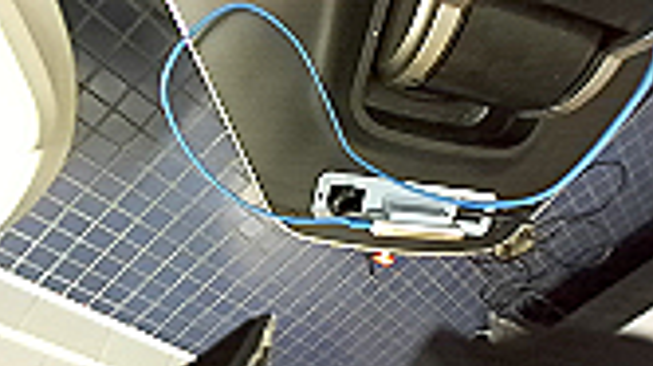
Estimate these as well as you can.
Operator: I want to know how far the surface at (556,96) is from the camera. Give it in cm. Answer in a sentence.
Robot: In this image, the depth of the surface at (556,96) is roughly 29.5 cm.
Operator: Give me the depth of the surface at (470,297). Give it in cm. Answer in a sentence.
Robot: Seen from the camera, the surface at (470,297) lies at a depth of 101.8 cm.
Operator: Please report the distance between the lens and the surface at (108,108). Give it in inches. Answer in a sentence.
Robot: From where the picture was taken, the surface at (108,108) is about 22.9 in away.
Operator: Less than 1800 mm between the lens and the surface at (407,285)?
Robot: Yes.
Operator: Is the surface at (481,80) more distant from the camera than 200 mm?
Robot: Yes.
